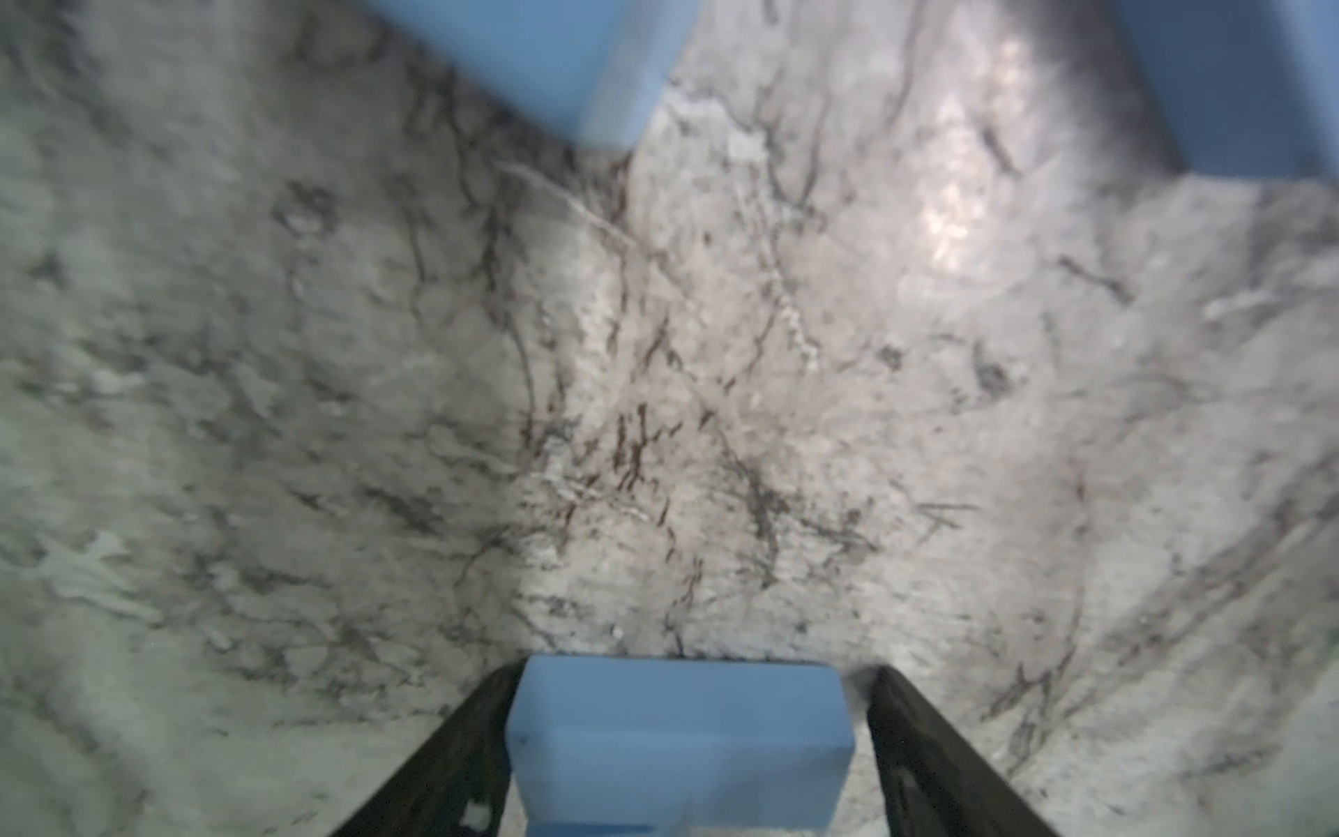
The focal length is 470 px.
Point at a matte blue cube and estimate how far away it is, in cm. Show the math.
Position in the image: (644, 745)
Edge pixels: (507, 746), (853, 738)
Size in pixels = sqrt((853 - 507)^2 + (746 - 738)^2) = 346 px
Actual size ≈ 5.9 cm
Distance from the camera = focal length * actual size / size in pixels = 470 * 5.9 / 346 = 8.0 cm
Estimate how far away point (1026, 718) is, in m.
0.099
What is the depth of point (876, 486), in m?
0.073
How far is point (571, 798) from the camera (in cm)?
8.4
